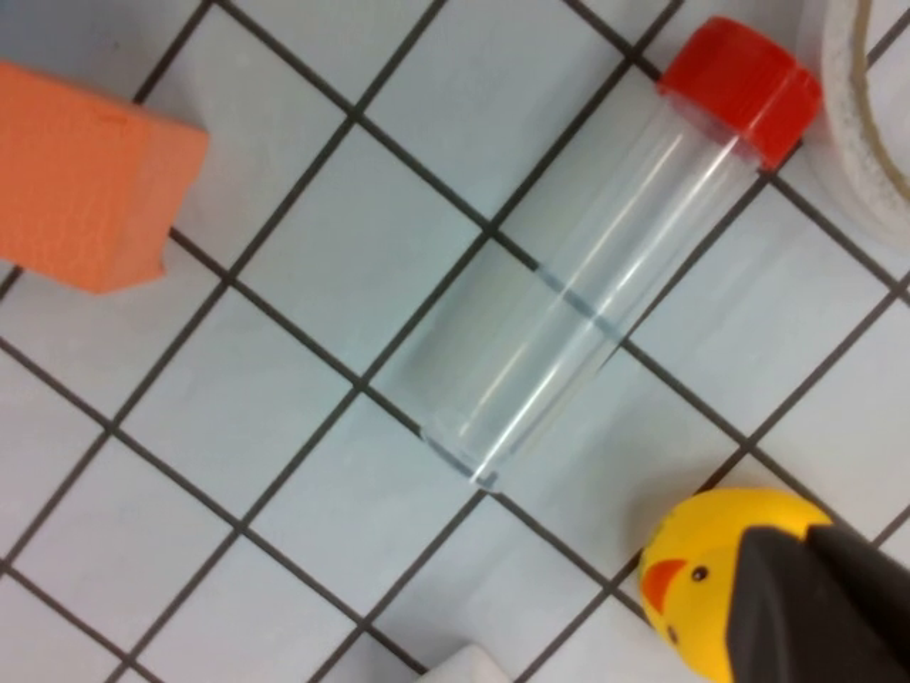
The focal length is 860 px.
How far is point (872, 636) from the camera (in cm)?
8.5
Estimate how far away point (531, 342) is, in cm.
19.6
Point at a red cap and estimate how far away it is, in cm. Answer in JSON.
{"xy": [731, 71], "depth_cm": 16.1}
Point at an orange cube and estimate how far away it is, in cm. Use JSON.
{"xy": [100, 171], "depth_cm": 16.0}
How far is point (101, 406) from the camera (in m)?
0.205
